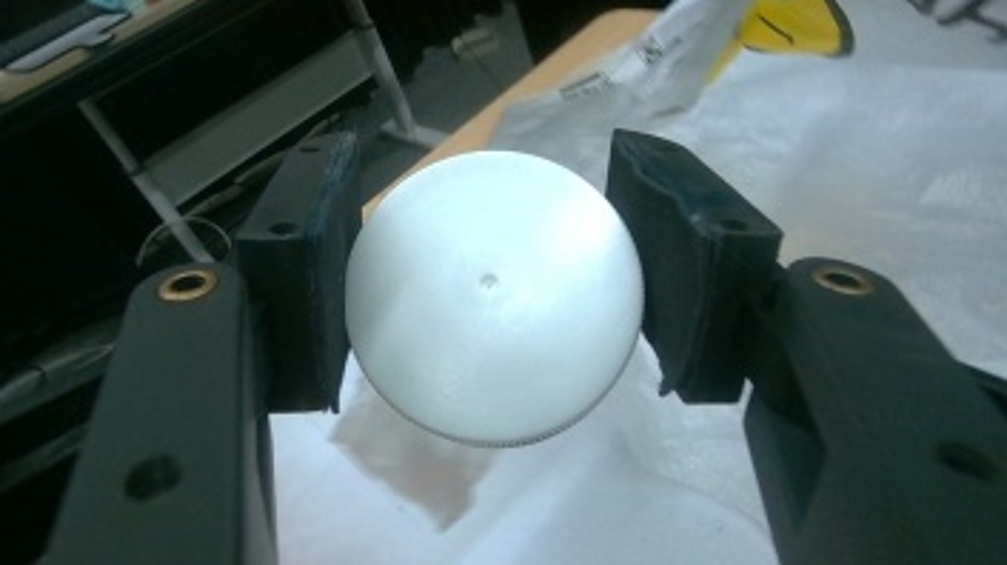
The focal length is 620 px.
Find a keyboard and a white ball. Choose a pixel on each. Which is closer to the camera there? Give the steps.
Keyboard: at (75, 29), depth ≈ 113.9 cm
White ball: at (494, 286), depth ≈ 9.3 cm
Compare the depths: 9.3 < 113.9
Answer: white ball
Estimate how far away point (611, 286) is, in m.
0.093
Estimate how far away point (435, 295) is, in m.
0.093
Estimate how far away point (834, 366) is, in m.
0.062
